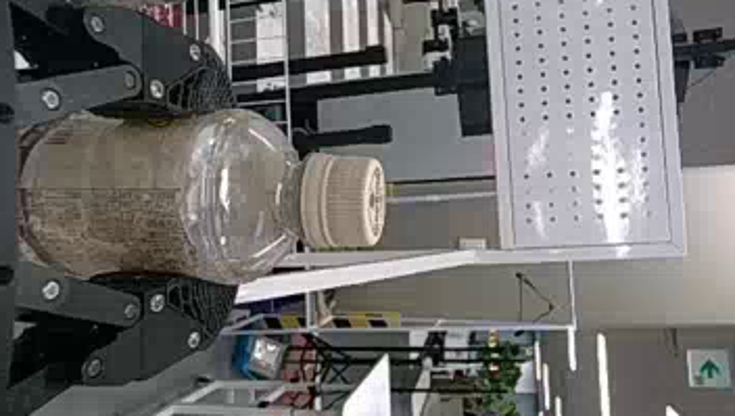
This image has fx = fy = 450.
**Which of the two, the surface at 374,389 or the surface at 454,187, is further from the camera? Use a full sentence.**
Ranking the surface at 374,389 and the surface at 454,187 by depth, the farther comes out as the surface at 454,187.

**Distance of the surface at 660,120 from the lens (meters)? Use a full sentence.**
Along the camera's viewing axis, the surface at 660,120 is 0.455m out.

**From this vantage point, how far off is the surface at 498,42 (meters)? Use a full sentence.**
Looking through the camera, the surface at 498,42 is about 0.493m away.

**Between the surface at 673,116 and the surface at 374,389, how far is it (meters)? Use a full sentence.**
The vector from the surface at 374,389 to the surface at 673,116 has a length of 1.408m.

**In this image, which is closer: the surface at 280,366 or the surface at 719,47? Use a full sentence.**
Measured from the camera, the closer of the surface at 280,366 and the surface at 719,47 is the surface at 719,47.

**For this image, determine the depth of the surface at 673,116. Use meters. Use a full sentence.**
The camera is separated from the surface at 673,116 by 0.452m.

**What's the spatial distance between the surface at 280,366 and the surface at 454,187 (meters)? Use a full sentence.**
Taking depth into account, the surface at 280,366 and the surface at 454,187 are 1.263m apart.

